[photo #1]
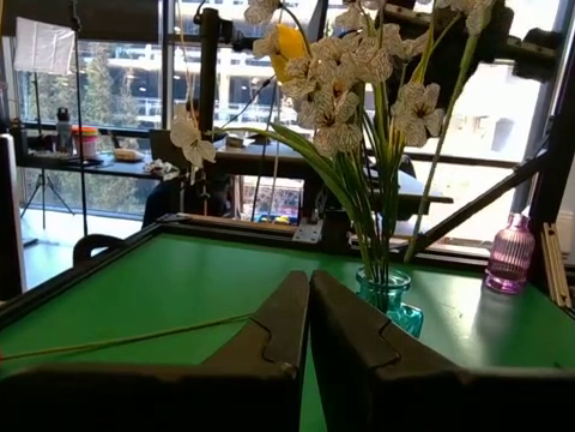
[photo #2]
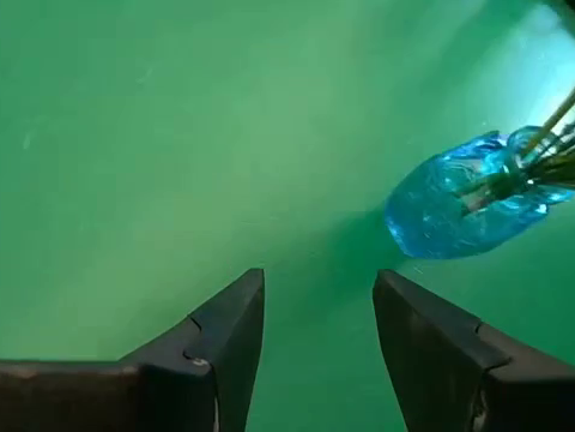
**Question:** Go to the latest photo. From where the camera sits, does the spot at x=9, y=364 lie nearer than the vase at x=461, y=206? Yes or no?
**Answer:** yes

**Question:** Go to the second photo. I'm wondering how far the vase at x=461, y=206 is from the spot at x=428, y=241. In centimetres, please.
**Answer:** 4.2

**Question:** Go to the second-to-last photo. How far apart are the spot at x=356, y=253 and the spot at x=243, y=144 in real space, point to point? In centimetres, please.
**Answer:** 66.2

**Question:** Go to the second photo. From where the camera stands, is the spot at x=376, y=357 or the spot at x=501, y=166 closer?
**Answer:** spot at x=501, y=166

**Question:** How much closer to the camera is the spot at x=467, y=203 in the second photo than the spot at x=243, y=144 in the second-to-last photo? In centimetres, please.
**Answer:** 103.4

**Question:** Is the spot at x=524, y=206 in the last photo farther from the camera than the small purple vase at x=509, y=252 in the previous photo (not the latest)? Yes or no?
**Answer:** no

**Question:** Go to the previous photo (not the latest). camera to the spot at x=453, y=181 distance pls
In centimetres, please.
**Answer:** 332.4

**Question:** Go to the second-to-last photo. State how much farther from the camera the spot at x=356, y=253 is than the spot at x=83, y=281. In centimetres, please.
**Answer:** 21.2

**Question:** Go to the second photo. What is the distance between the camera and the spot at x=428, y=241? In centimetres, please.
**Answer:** 27.7

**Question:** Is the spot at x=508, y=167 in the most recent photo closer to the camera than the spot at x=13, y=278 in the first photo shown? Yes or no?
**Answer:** yes

